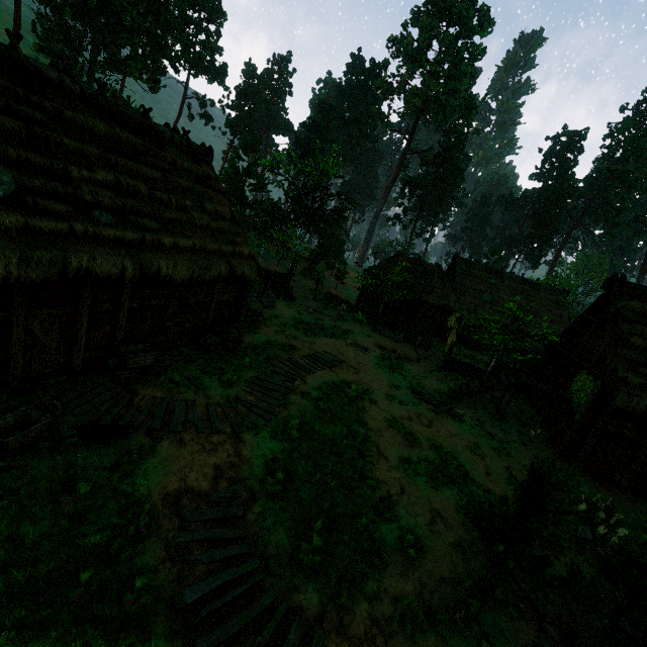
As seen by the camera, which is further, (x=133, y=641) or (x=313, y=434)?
(x=313, y=434)

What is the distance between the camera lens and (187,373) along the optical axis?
1099 centimetres

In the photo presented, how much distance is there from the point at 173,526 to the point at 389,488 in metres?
5.70

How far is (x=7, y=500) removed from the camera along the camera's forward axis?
216 inches

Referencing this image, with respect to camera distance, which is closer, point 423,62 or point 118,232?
point 118,232

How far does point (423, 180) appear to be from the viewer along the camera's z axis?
6225 centimetres

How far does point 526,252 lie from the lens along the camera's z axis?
6450 cm

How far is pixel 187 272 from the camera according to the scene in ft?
36.3

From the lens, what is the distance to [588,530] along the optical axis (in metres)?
10.5

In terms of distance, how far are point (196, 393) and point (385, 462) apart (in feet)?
20.8

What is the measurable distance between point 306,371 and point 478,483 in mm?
7563

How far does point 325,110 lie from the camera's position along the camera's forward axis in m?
55.8

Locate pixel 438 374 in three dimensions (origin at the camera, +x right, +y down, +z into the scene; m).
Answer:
(7.02, 3.12, 19.78)

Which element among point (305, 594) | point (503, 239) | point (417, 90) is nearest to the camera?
point (305, 594)

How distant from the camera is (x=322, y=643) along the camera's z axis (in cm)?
538

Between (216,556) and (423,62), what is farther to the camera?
(423,62)

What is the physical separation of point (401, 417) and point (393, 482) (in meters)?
3.78

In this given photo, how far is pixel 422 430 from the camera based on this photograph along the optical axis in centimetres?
1267

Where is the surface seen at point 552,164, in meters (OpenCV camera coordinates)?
(43.20, -30.04, 61.03)

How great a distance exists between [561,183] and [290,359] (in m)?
71.0

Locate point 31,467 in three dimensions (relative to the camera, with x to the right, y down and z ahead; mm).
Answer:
(-5582, 2757, 6191)

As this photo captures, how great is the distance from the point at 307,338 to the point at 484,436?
9758mm

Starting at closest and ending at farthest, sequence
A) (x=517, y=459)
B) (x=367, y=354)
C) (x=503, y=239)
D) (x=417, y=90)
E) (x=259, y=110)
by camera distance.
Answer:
(x=517, y=459) < (x=367, y=354) < (x=417, y=90) < (x=259, y=110) < (x=503, y=239)
